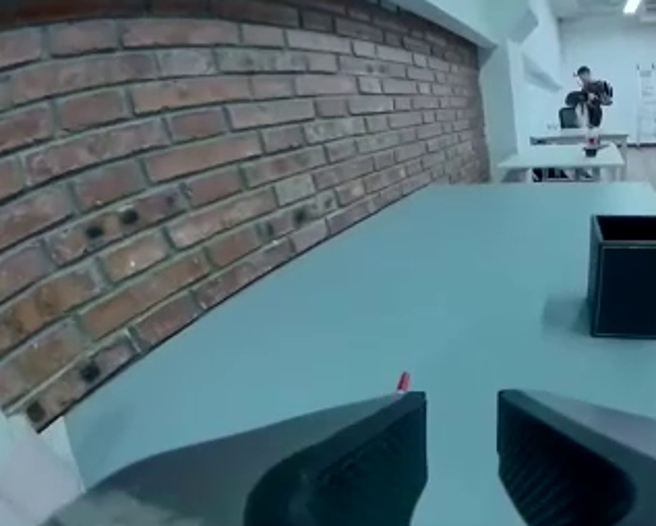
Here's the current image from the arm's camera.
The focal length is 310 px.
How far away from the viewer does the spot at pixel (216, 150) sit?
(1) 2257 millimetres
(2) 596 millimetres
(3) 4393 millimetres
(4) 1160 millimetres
2
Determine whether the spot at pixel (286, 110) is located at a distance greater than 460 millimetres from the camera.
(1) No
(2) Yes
2
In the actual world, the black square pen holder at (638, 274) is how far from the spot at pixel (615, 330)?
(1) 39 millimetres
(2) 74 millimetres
2
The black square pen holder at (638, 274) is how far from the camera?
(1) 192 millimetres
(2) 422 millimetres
1
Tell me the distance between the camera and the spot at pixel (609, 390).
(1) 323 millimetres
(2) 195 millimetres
2
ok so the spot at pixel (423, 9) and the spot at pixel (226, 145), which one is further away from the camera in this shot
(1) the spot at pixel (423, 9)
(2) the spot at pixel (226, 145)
1
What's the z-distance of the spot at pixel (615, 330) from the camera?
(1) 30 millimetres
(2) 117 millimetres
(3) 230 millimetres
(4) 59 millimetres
3
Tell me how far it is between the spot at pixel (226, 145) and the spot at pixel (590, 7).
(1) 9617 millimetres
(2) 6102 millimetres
2
